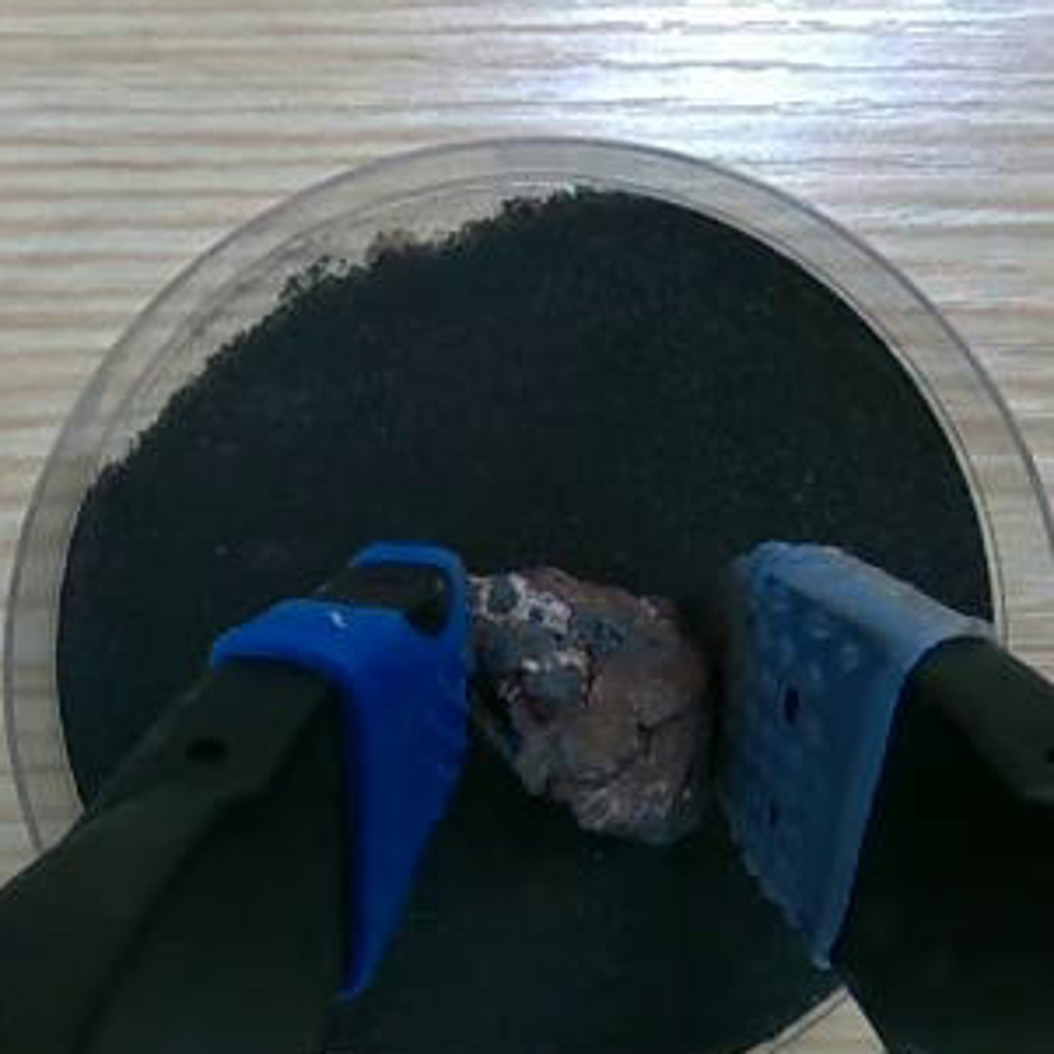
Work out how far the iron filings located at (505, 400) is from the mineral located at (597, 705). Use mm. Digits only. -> 33
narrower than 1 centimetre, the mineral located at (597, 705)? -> nope
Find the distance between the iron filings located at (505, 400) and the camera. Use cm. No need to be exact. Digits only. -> 13
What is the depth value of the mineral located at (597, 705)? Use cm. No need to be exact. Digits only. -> 14
